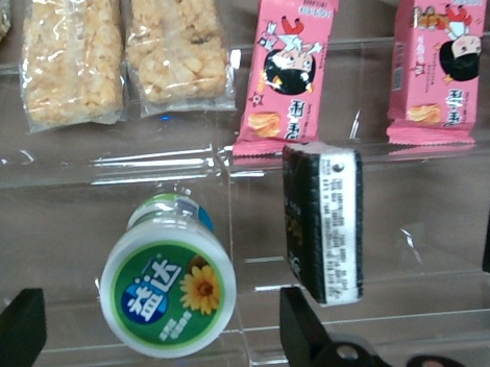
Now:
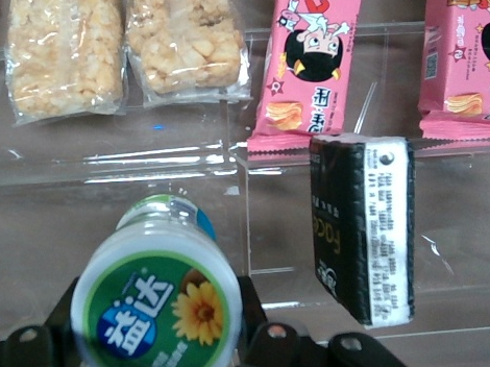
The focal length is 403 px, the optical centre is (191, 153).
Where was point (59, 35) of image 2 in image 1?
[67, 53]
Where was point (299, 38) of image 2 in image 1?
[277, 56]
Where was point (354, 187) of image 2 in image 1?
[312, 190]
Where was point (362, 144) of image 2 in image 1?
[317, 155]
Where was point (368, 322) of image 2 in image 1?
[323, 301]
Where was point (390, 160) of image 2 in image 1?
[341, 168]
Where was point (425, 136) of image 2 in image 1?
[391, 141]
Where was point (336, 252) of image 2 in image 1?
[299, 244]
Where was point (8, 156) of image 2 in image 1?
[23, 159]
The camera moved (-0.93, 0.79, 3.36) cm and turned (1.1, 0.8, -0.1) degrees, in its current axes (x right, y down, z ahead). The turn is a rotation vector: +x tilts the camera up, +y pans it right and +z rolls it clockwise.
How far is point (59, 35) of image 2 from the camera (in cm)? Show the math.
Same point in image 1: (67, 53)
Lens distortion: small
Corrected for the turn = (67, 53) rotated by (-1.1, -0.8, 0.1) degrees = (62, 61)
Parallax in y = 61 - 35 = 26 px
Pixels from centre = 61 - 153 = -92 px
Depth = (focal length × move down - pixels from centre × move ahead) / parallax = (403 × 0.79 - (-92) × 3.36) / 26 = (318.37 - (-309.12)) / 26 = 627.49 / 26 = 24.1 cm
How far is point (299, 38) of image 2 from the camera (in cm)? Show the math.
Same point in image 1: (277, 56)
Lens distortion: small
Corrected for the turn = (277, 56) rotated by (-1.1, -0.8, 0.1) degrees = (271, 65)
Parallax in x = 271 - 299 = -28 px
Pixels from centre = 271 - 191 = 80 px
Depth = (focal length × move right - pixels from centre × move ahead) / parallax = (403 × (-0.93) - 80 × 3.36) / (-28) = (-374.79 - 268.8) / (-28) = -643.59 / (-28) = 23.0 cm
